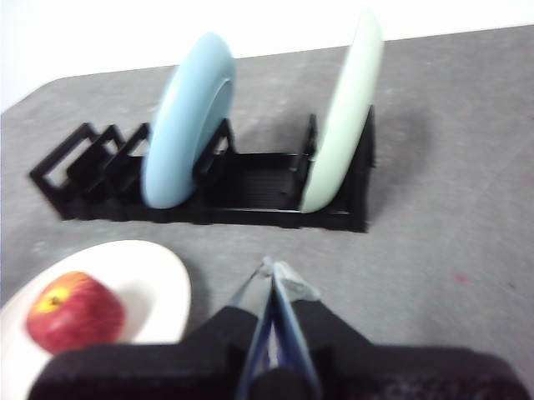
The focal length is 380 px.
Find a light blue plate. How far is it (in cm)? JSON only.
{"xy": [195, 103], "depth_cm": 33.7}
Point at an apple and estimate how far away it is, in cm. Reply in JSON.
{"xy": [77, 312], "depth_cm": 29.9}
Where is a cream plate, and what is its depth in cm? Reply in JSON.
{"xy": [143, 272], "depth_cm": 38.7}
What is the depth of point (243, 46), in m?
0.795
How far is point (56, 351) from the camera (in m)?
0.301
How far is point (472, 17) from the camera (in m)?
0.662
